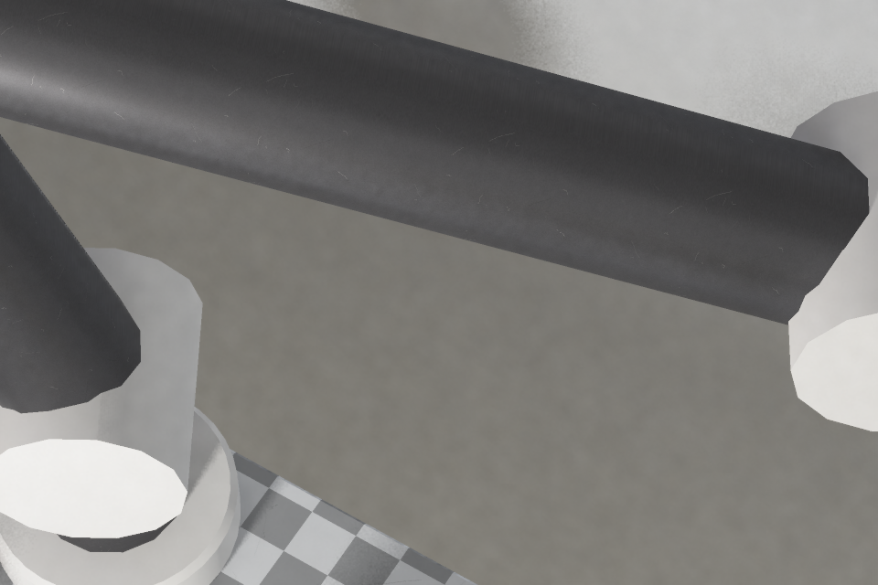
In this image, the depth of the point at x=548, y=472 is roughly 225 centimeters.
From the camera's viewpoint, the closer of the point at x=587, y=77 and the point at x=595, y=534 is the point at x=587, y=77.
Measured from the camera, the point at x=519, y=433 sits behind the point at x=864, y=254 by 95 centimeters.
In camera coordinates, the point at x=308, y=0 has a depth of 193 centimeters.
